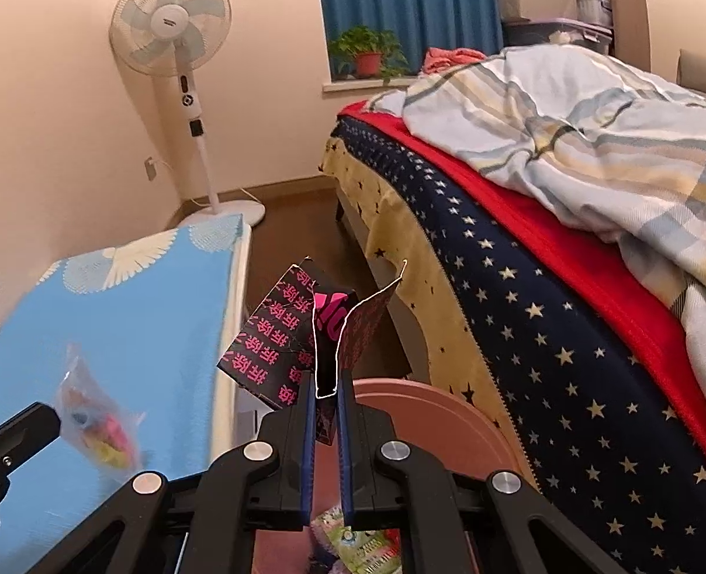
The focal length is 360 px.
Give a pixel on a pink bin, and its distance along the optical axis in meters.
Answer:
[447, 415], 0.330 meters

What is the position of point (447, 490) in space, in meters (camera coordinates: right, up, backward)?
(0.021, -0.042, -0.065)

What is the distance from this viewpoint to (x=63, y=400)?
13.2 centimetres

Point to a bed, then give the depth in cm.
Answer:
[529,286], 23.1 cm

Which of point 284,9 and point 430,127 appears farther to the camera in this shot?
point 284,9

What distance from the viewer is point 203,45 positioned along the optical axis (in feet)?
3.202

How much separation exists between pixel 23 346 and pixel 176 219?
1142 millimetres

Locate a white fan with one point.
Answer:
(184, 70)

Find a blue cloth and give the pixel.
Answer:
[137,321]

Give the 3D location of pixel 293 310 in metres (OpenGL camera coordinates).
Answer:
(-0.024, -0.010, -0.144)

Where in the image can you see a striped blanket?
[617,134]

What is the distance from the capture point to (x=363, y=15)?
1.667m

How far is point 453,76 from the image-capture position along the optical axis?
53.3cm

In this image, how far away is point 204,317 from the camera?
0.393 m

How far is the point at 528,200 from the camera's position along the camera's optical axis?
0.962 ft

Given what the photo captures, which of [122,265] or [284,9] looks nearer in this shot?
[122,265]

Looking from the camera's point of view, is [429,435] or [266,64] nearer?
[429,435]

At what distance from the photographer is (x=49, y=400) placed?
290 millimetres

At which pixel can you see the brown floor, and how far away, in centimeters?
(289, 222), 140.2 centimeters

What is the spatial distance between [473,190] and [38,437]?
0.387 metres

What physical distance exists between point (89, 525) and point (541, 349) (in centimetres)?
24.0

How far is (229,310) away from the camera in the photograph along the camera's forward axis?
15.72 inches

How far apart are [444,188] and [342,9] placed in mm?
1995
